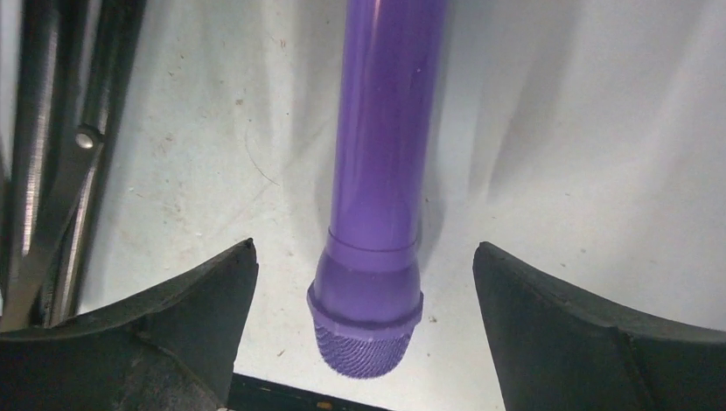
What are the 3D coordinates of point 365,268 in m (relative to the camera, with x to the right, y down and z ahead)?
(0.001, 0.023, 0.138)

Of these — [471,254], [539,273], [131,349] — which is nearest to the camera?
[131,349]

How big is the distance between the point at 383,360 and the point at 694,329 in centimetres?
10.4

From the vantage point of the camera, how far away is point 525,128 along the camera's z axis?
147 millimetres

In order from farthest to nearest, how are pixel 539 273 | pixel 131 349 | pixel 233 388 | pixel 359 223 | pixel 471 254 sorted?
pixel 233 388 → pixel 471 254 → pixel 359 223 → pixel 539 273 → pixel 131 349

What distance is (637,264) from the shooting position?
15.7 cm

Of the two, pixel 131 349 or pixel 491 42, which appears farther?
pixel 491 42

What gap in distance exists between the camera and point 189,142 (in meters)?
0.181

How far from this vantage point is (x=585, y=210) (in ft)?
0.504

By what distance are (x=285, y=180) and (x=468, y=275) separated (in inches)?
3.81

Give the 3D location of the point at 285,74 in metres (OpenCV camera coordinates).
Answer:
(-0.033, -0.055, 0.159)

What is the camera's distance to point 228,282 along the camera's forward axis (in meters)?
0.119

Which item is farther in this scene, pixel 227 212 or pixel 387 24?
pixel 227 212

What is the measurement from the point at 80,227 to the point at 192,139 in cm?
6.4

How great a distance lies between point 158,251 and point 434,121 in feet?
0.542

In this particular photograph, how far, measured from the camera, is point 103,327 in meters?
0.070

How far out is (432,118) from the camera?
0.503 ft

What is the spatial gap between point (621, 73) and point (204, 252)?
0.675 ft

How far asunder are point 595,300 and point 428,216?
8.6 cm

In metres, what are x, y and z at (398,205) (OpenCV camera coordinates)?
(0.013, 0.000, 0.133)

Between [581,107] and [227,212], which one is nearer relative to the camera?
[581,107]

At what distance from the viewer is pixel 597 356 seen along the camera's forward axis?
0.070 m

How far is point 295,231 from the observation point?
187 millimetres
